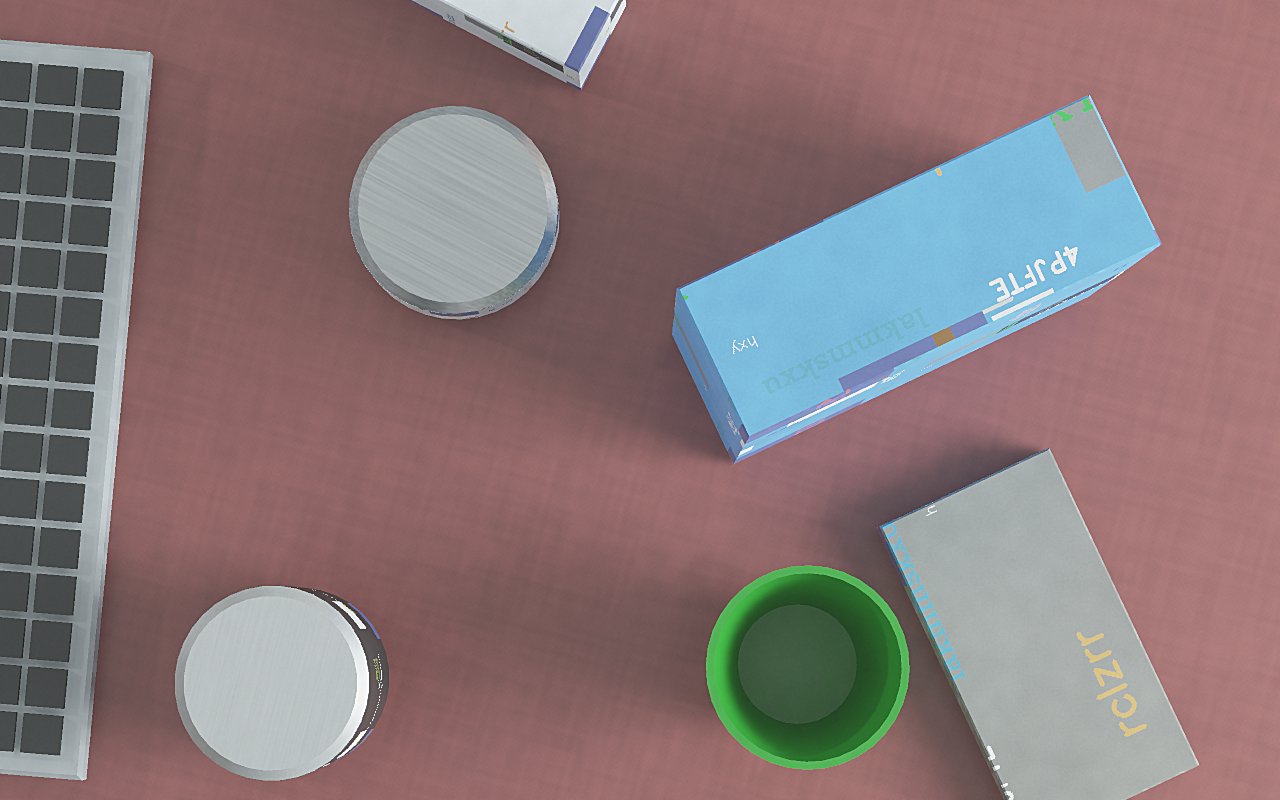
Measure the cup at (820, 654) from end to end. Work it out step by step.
Actual span ≈ 7.8 cm
Edge pixels: (736, 739), (879, 596)
Apparent span = √((879 - 736)² + (739 - 596)²) = 202 px
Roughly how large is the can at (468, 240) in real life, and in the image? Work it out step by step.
Actual span ≈ 8.7 cm
Edge pixels: (407, 117), (502, 307)
Apparent span = √((502 - 407)² + (307 - 117)²) = 212 px
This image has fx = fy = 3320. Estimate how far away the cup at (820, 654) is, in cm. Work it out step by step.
Depth = focal length · actual span / apparent span = 3320 · 7.8 / 202 = 128.2 cm
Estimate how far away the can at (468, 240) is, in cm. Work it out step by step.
Depth = focal length · actual span / apparent span = 3320 · 8.7 / 212 = 136.2 cm
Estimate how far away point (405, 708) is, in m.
1.369
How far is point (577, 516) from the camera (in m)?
1.374
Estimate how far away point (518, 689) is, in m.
1.370
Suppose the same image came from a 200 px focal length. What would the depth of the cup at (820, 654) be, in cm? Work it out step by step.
Depth = focal length · actual span / apparent span = 200 · 7.8 / 202 = 7.7 cm
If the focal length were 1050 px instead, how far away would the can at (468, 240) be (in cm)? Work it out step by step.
Depth = focal length · actual span / apparent span = 1050 · 8.7 / 212 = 43.1 cm
